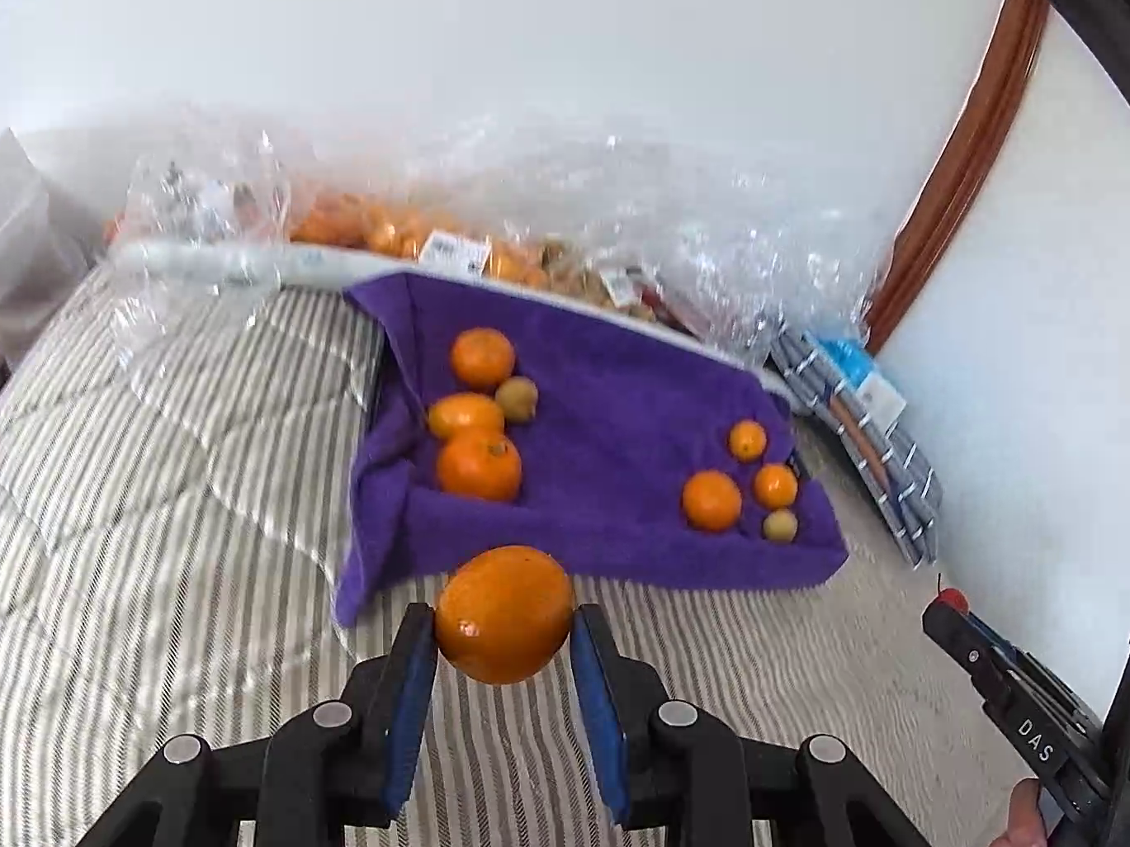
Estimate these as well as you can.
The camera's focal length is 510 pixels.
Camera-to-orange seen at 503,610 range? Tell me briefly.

The camera is 11.0cm from the orange seen at 503,610.

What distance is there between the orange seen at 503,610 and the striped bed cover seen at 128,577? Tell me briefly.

Roughly 18.3cm in a straight line.

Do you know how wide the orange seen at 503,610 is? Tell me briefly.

The orange seen at 503,610: about 3.0cm.

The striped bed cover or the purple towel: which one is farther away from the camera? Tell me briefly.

The purple towel.

